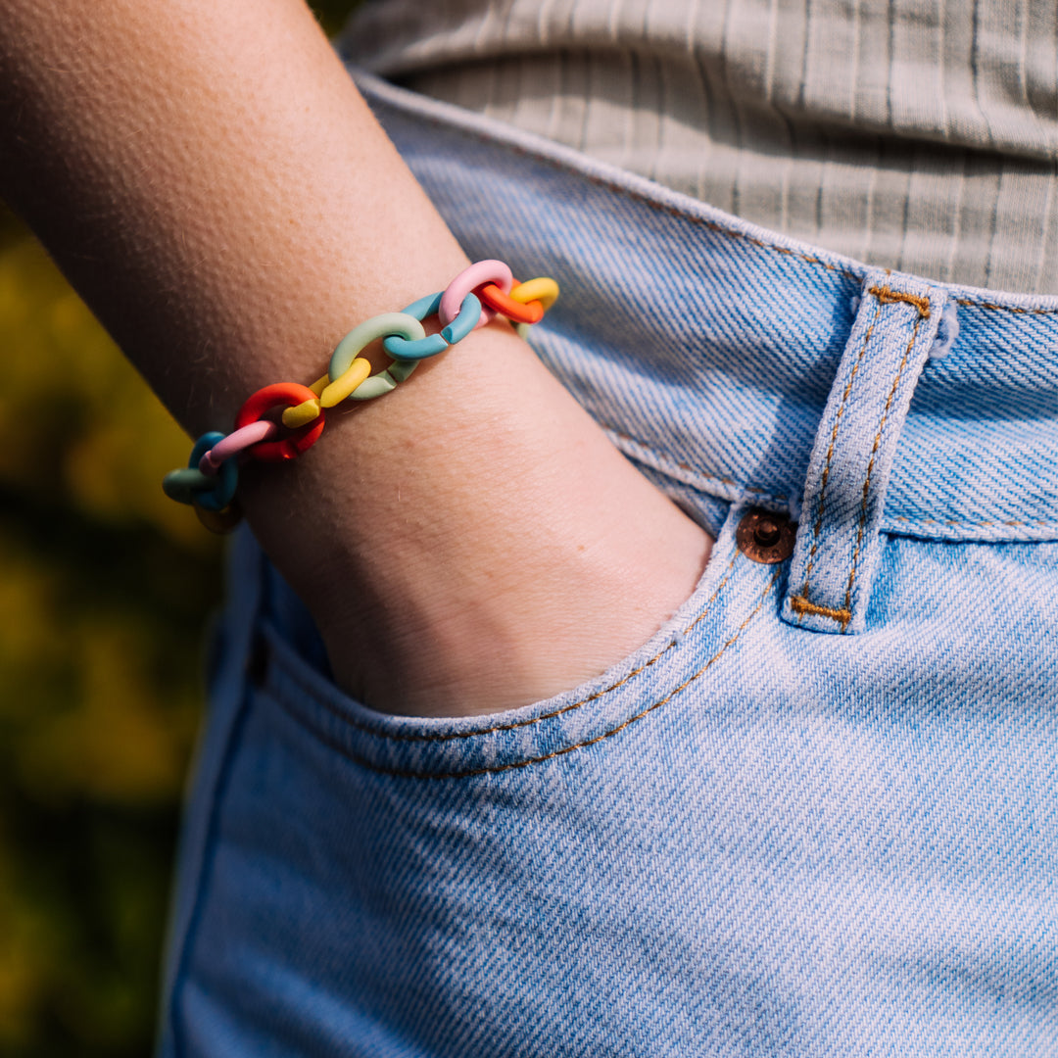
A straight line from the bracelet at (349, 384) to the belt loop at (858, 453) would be 7.9 cm long.
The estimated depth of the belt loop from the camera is 20.4 cm.
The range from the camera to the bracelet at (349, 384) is 19.7 cm.
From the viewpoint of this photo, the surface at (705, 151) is 22.7 cm away.
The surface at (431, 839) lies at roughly 20.7 cm from the camera.
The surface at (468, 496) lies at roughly 20.4 cm from the camera.
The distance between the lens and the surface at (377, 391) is 20.0 cm.
